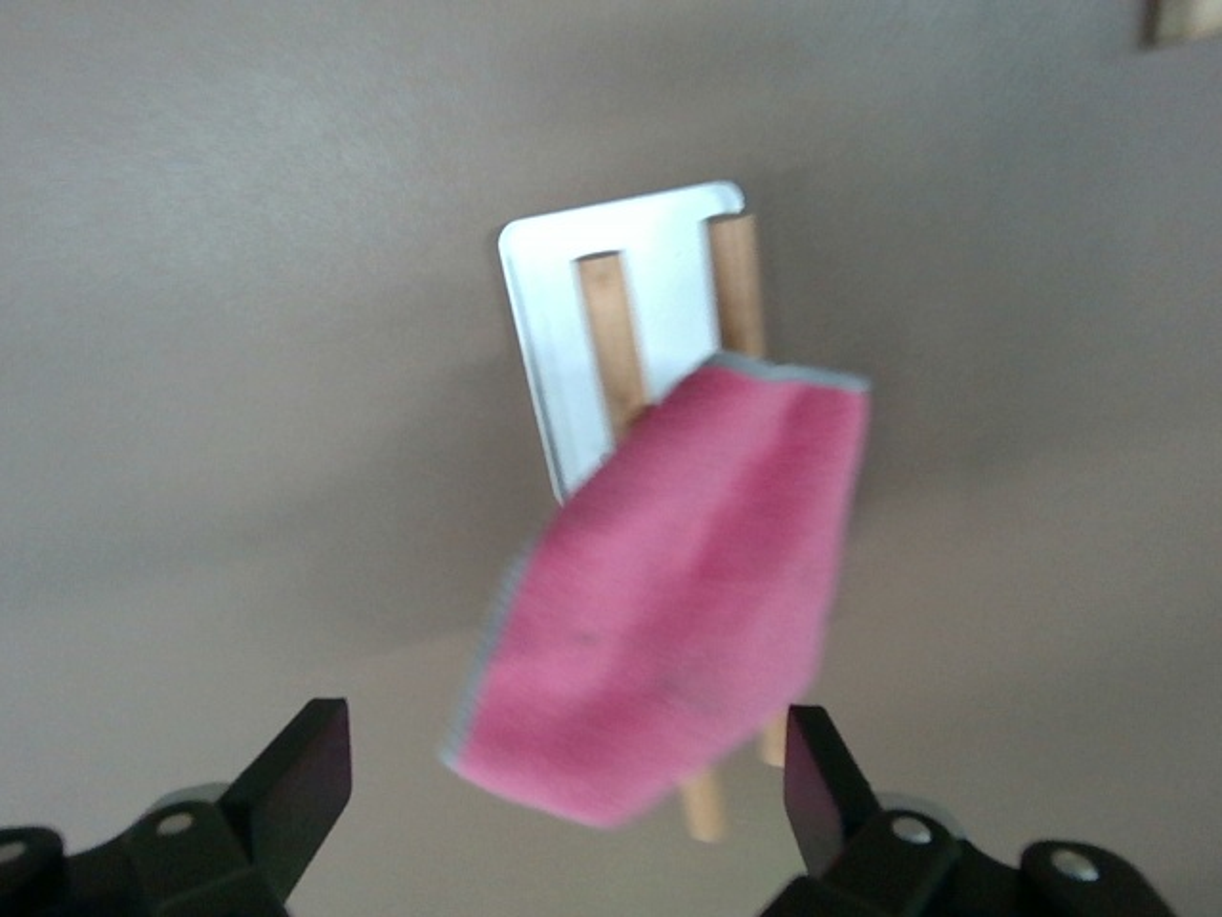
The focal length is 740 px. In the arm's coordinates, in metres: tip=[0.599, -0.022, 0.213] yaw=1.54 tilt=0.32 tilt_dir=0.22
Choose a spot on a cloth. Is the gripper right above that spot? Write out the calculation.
Cloth: pixel (669, 602)
Where the gripper would land: (564, 596)
Gap right in the picture: about 0.032 m
Gap up in the picture: about -0.010 m
Picture right, in the arm's axes = (cos(yaw), sin(yaw)) = (cos(1.54), sin(1.54)) = (0.031, 1.000)
Picture up, in the arm's axes = (-sin(yaw), cos(yaw)) = (-1.000, 0.031)
Move = gap right * picture right + gap up * picture up = 0.032 * (0.031, 1.000) + (-0.010) * (-1.000, 0.031) = (0.011, 0.032) m
New position = tip + move = (0.599, -0.022) + (0.011, 0.032) = (0.610, 0.010) m
Length of the move = sqrt(0.011^2 + 0.032^2) = 0.034 m
Lined up (within 0.02 m)? 0.034 >= 0.02, so no
